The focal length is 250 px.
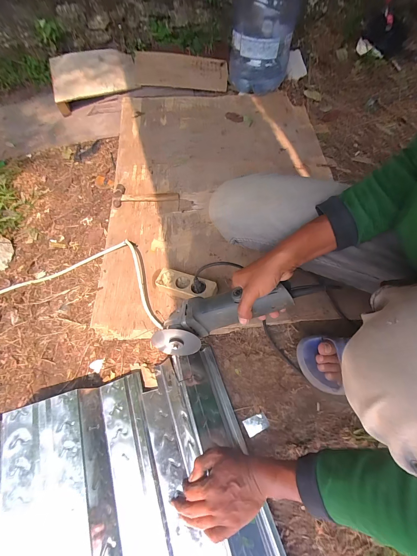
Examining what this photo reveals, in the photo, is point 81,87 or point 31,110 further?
point 31,110

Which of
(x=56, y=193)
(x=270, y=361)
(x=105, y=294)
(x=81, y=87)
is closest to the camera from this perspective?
(x=270, y=361)

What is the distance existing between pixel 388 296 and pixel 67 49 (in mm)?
1563

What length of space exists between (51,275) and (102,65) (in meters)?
1.003

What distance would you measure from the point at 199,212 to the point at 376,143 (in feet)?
2.453

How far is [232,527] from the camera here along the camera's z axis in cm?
38.2

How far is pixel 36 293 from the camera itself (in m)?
0.714

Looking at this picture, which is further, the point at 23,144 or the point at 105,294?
the point at 23,144

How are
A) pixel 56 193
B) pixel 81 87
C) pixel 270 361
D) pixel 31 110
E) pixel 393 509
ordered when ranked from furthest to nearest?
pixel 31 110, pixel 81 87, pixel 56 193, pixel 270 361, pixel 393 509

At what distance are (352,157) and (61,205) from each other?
1065mm

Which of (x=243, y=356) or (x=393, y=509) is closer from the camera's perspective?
(x=393, y=509)

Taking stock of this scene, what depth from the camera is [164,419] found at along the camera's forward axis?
519mm

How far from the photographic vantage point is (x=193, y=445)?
47.8 cm

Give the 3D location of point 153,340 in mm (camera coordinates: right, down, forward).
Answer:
(-110, 124, 500)

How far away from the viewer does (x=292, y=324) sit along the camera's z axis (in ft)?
1.955

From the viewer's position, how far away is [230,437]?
0.487 meters

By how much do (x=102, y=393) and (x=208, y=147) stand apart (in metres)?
0.899

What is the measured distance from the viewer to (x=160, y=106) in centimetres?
107.5

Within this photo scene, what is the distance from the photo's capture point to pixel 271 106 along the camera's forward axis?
105.8 cm

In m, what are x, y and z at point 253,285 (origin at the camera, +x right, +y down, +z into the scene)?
(0.075, 0.013, 0.417)

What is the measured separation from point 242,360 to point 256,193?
0.359m

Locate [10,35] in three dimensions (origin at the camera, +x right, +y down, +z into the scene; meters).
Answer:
(-0.829, -1.015, 1.050)

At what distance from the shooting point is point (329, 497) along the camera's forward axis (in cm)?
30.5
